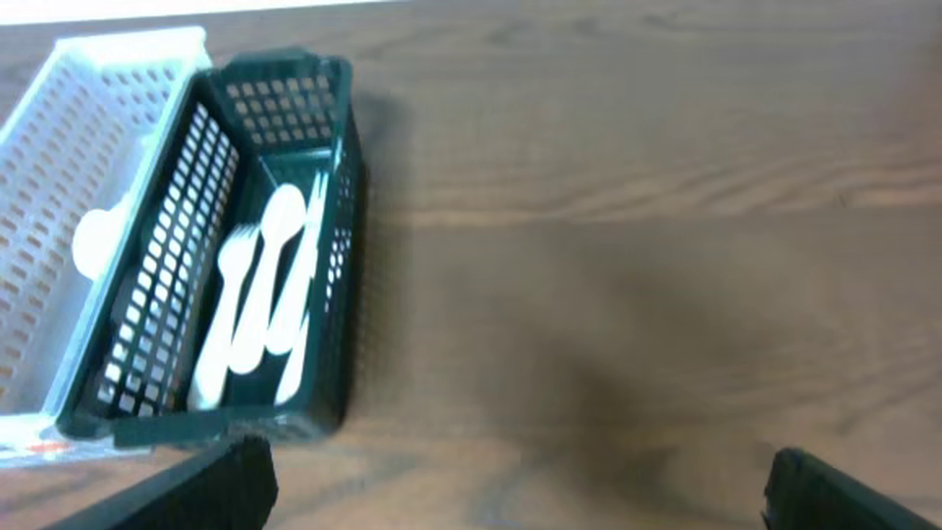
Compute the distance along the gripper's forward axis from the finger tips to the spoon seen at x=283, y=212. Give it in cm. 33.5cm
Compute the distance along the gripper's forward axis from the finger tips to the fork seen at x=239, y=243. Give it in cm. 31.1cm
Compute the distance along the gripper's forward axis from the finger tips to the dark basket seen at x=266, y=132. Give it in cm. 39.2cm
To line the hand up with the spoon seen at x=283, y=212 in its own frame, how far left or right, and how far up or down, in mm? 188mm left, 47mm down
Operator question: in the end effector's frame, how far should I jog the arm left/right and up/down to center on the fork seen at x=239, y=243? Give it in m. 0.215m left, 0.064m down
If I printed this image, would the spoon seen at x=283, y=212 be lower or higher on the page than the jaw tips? Higher
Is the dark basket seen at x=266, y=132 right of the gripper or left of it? Left
